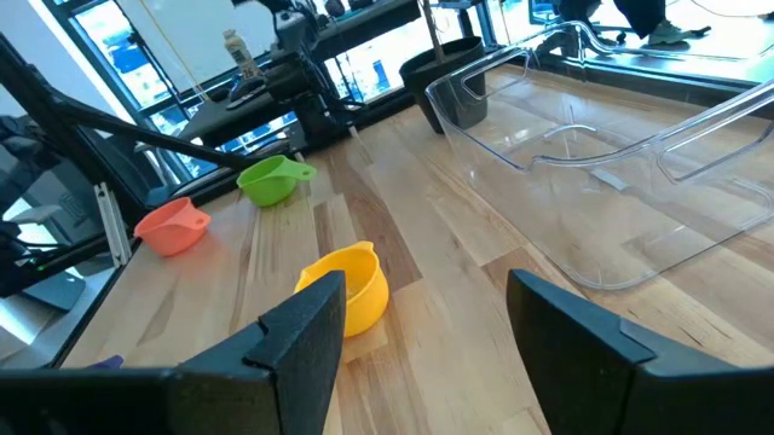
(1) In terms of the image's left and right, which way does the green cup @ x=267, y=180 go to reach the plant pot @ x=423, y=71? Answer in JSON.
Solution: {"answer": "right"}
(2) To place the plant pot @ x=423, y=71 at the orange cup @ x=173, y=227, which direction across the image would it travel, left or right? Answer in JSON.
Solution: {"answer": "left"}
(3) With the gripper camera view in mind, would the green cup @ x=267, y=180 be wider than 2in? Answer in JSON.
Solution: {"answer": true}
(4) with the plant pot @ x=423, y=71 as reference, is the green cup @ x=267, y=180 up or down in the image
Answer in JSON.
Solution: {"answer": "down"}
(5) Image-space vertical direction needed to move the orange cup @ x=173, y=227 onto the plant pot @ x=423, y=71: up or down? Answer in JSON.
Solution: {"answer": "up"}
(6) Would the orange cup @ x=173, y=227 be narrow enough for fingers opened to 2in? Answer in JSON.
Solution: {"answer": false}
